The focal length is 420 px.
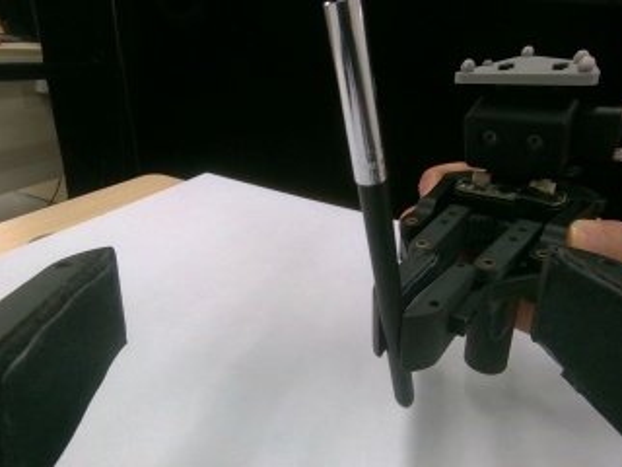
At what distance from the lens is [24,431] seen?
0.184ft

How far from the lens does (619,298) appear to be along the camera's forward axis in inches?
2.71

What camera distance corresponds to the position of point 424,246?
0.173m

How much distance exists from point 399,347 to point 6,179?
1.784m

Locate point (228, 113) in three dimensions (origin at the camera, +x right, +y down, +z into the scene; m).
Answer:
(-0.272, -0.391, 1.362)

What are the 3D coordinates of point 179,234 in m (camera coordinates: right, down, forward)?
(-0.138, 0.001, 0.433)

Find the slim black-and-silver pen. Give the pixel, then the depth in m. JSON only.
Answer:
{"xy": [370, 195], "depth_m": 0.105}

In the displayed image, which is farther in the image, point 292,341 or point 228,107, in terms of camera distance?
point 228,107

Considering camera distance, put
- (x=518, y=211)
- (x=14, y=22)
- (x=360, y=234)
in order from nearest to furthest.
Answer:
(x=518, y=211)
(x=360, y=234)
(x=14, y=22)

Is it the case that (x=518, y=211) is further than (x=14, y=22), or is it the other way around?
(x=14, y=22)

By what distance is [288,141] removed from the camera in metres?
1.307

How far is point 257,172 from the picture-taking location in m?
1.394

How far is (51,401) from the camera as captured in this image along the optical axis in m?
0.062

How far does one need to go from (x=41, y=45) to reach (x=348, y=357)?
4.052ft

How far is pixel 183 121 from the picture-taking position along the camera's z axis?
4.731 ft

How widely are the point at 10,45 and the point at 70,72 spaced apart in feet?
1.799

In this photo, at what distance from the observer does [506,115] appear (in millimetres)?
186

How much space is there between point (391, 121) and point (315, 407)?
1.012 meters
